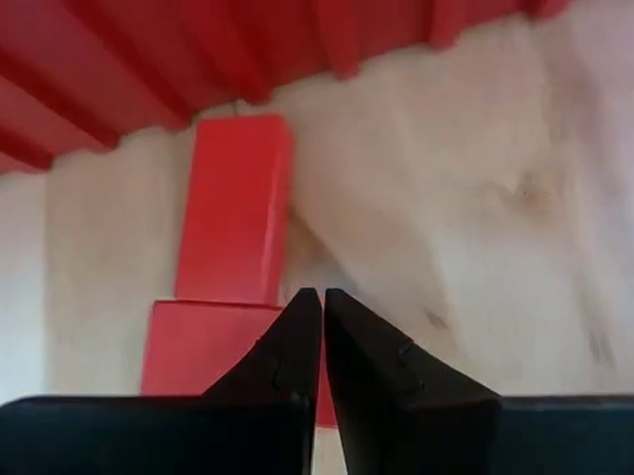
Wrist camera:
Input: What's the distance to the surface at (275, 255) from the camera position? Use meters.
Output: around 0.126 m
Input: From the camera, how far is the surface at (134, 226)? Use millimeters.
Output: around 153 mm
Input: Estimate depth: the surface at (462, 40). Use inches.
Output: around 5.6 in
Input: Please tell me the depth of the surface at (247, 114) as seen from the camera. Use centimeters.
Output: around 15.2 cm
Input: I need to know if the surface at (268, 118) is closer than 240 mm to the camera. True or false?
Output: true
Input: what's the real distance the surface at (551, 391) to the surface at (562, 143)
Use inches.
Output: around 2.7 in
